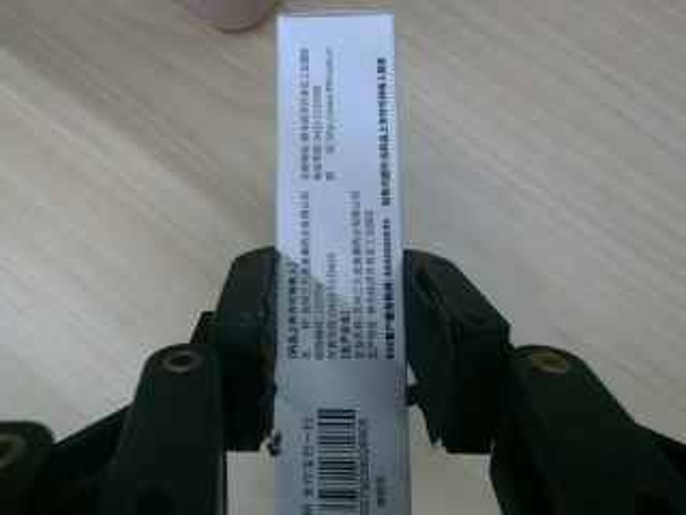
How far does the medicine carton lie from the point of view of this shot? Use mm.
~97 mm.
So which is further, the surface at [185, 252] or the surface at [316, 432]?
The surface at [185, 252].
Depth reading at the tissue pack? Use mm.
I can't tell, because I don't see any tissue pack.
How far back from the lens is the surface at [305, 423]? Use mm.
~90 mm.
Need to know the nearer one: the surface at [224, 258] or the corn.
I don't see the corn anywhere in the frame.
